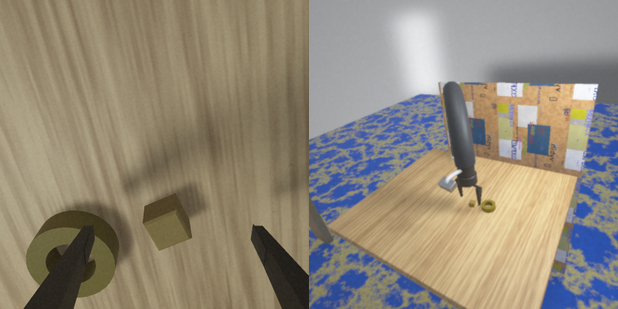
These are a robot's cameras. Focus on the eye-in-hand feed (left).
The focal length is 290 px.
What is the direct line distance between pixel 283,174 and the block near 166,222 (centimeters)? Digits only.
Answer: 8.0
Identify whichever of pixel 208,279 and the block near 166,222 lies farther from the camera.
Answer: pixel 208,279
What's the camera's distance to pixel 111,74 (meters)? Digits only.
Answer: 0.162
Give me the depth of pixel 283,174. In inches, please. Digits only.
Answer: 7.2
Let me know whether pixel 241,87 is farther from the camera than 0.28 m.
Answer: No.
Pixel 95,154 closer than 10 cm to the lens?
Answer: No.
